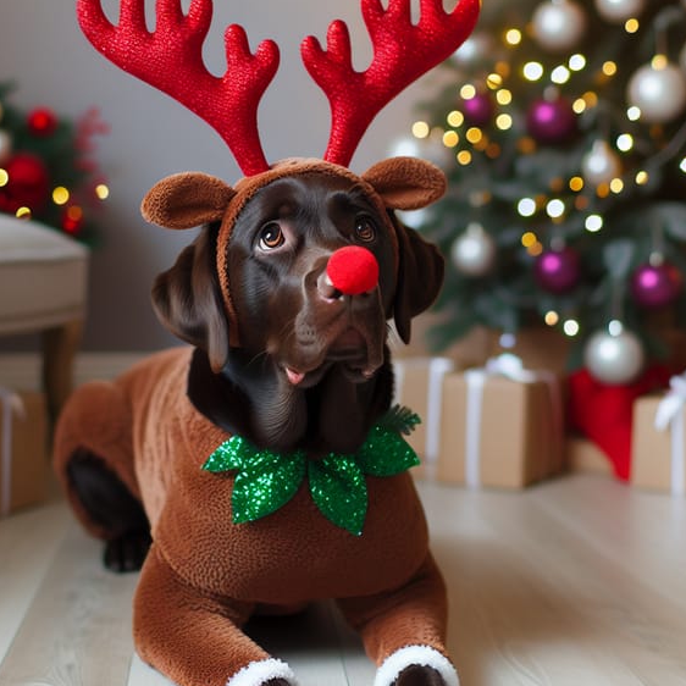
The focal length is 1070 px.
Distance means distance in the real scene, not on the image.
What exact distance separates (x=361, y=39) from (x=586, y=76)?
0.97 metres

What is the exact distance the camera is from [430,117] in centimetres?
294

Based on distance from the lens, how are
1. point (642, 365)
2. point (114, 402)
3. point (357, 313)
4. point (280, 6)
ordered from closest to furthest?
point (357, 313)
point (114, 402)
point (642, 365)
point (280, 6)

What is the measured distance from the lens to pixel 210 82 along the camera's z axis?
1385 mm

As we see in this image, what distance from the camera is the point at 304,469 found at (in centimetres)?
134

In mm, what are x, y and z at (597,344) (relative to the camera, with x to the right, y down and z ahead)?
(617, 5, 2609)

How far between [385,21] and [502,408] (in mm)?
1320

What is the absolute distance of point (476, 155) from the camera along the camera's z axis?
2.86 meters

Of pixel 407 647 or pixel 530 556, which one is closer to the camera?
pixel 407 647

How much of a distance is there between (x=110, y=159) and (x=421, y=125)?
3.52 feet

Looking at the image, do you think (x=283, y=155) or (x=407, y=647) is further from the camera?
(x=283, y=155)

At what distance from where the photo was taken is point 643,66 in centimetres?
276

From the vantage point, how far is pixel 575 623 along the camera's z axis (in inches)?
63.4

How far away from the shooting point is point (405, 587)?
142cm

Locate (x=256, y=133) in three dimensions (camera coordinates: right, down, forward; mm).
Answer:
(-113, -274, 1406)

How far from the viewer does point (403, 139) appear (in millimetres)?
2872

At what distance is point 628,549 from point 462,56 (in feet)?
4.69

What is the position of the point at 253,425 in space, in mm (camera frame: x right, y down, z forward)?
(-112, 102, 1330)

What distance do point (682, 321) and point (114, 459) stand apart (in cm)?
158

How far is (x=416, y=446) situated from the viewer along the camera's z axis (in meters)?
2.80

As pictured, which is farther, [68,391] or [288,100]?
[288,100]

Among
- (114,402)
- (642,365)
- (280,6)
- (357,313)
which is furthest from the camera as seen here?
(280,6)

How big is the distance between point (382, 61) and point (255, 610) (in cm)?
76
